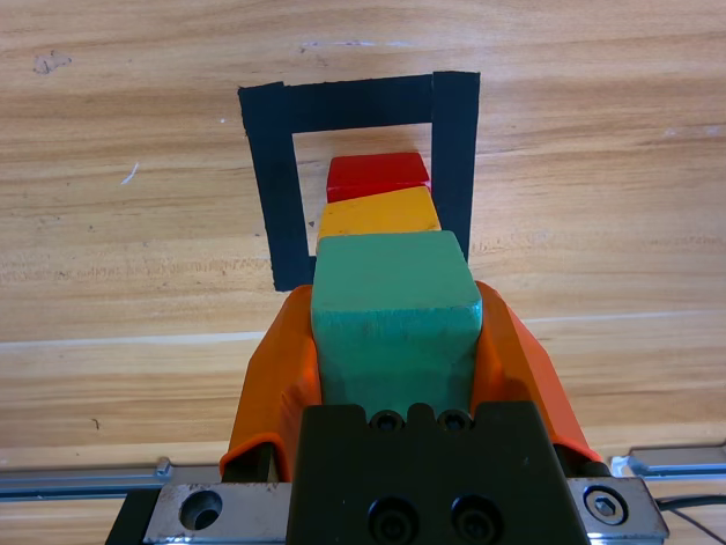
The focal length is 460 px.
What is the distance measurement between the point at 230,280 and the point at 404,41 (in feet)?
0.47

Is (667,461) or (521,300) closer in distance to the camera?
(521,300)

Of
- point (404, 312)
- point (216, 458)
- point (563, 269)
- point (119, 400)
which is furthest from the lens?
point (216, 458)

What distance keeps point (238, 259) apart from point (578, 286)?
0.593ft

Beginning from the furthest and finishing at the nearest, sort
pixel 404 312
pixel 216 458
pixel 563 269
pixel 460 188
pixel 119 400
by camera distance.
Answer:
1. pixel 216 458
2. pixel 119 400
3. pixel 563 269
4. pixel 460 188
5. pixel 404 312

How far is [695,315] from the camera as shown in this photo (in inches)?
9.93

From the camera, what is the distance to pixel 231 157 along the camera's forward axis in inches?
8.22

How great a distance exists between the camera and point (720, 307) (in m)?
0.25

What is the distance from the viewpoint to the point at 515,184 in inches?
8.43

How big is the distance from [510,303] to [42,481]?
0.34m

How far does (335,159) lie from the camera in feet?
0.68

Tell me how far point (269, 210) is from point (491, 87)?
11.5 centimetres

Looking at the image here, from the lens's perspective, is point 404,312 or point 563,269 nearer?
point 404,312

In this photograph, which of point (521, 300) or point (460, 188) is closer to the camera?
point (460, 188)

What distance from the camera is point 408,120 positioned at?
0.20m

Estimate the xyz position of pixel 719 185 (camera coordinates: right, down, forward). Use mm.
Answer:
(169, -41, 214)

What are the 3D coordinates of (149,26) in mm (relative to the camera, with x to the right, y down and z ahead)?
(-86, -99, 182)

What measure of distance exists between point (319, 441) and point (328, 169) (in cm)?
15.7

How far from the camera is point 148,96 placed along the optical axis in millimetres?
195

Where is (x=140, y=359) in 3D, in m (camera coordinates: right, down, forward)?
(-0.133, 0.052, 0.271)

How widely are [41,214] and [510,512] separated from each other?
0.819ft

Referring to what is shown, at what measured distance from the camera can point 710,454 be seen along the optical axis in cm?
30.2

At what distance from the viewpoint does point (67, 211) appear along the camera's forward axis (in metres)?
0.22
